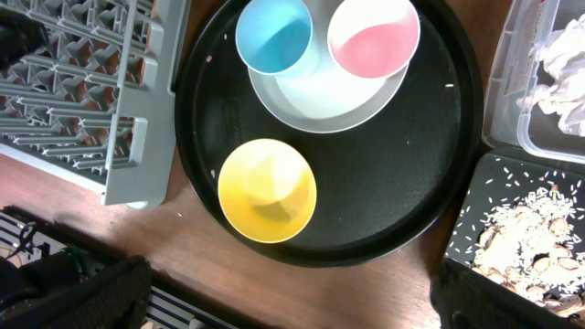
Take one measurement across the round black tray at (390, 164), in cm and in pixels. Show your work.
Real span ≈ 36.3 cm
Edge pixels: (176, 133), (479, 133)
Span in the image = 479 - 176 = 303 px
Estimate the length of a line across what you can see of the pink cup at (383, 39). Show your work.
Real span ≈ 7.8 cm
Edge pixels: (327, 39), (419, 39)
Span in the image = 419 - 327 = 92 px
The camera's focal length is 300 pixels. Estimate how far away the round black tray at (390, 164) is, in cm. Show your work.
Distance from the camera = focal length × real span / span in the image = 300 × 36.3 / 303 = 35.9 cm
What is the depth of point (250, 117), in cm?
39.1
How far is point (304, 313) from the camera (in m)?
0.40
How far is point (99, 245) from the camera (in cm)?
49.0
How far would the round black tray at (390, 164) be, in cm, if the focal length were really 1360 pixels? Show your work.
Distance from the camera = focal length × real span / span in the image = 1360 × 36.3 / 303 = 162.9 cm
